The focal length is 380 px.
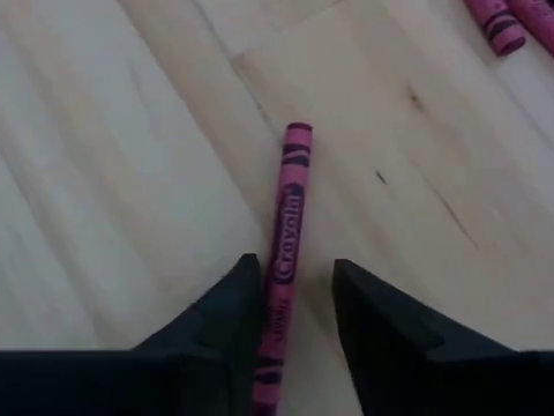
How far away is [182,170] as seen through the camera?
4.38 inches

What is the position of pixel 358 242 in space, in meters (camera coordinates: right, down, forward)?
(0.024, 0.010, 0.111)

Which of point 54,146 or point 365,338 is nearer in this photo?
point 365,338

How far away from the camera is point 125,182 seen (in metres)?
0.11

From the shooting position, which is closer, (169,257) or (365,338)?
(365,338)

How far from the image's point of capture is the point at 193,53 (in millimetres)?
119

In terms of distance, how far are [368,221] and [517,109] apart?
0.06m

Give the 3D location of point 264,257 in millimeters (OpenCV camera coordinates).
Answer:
(-4, 14, 108)

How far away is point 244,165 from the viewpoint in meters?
0.11

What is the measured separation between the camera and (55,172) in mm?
108

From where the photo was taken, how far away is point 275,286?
0.336ft

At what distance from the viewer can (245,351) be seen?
7.9cm

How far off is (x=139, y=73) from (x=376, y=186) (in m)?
0.08

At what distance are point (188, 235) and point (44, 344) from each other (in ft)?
0.16

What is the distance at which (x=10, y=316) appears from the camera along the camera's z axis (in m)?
0.10

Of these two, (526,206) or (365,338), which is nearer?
(365,338)

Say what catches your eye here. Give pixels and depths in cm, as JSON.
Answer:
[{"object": "crayon", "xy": [285, 225], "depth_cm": 10.5}]

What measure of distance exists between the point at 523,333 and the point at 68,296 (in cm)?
13.0
